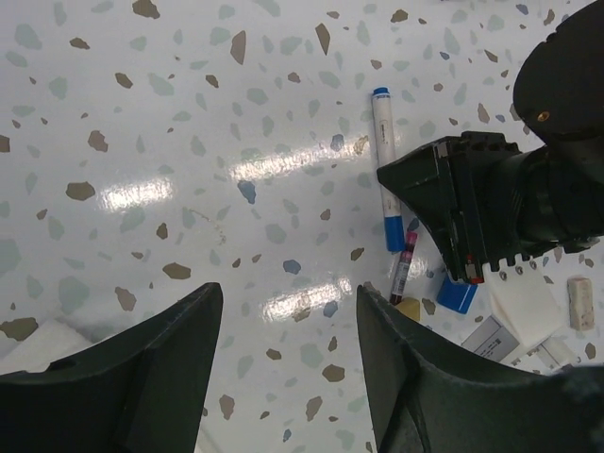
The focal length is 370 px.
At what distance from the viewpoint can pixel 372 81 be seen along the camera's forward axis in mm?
330

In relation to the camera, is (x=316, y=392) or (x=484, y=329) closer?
(x=484, y=329)

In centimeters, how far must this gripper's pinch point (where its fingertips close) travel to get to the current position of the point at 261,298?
16.5

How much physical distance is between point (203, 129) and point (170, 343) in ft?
0.769

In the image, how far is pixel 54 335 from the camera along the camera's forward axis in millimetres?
253

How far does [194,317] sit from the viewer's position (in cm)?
11.1

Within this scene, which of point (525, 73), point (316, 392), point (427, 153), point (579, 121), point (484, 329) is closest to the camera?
point (579, 121)

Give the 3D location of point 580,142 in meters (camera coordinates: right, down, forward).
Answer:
(0.100, -0.032, 0.134)

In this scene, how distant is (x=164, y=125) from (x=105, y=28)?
8.2 cm

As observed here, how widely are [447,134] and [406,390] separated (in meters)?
0.321

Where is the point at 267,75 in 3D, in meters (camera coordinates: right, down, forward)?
(-0.034, -0.128, 0.305)

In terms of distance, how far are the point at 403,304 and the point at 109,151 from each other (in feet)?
0.884

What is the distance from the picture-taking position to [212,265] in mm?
296

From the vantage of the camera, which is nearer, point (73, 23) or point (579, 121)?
point (579, 121)

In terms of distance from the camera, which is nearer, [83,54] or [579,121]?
[579,121]

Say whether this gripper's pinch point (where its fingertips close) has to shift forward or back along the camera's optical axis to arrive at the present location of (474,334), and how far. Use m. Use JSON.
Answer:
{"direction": "forward", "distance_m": 0.097}

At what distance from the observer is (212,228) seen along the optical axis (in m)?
0.296

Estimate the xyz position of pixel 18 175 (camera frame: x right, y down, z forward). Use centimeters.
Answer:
(-20.7, -3.9, 25.9)

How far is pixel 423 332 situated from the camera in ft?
0.304

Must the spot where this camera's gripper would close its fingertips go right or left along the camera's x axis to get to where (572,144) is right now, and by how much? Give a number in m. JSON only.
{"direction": "right", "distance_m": 0.108}

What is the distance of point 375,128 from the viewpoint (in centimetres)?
33.1

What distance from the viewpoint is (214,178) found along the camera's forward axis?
295mm

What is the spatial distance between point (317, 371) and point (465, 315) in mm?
157

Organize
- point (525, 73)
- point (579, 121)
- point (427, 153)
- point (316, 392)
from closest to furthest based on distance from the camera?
point (579, 121) < point (525, 73) < point (427, 153) < point (316, 392)

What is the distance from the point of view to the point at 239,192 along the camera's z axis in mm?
301

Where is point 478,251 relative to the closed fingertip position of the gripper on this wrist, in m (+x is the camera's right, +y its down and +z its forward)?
(0.114, -0.011, 0.078)

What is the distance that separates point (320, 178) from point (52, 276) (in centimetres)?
21.9
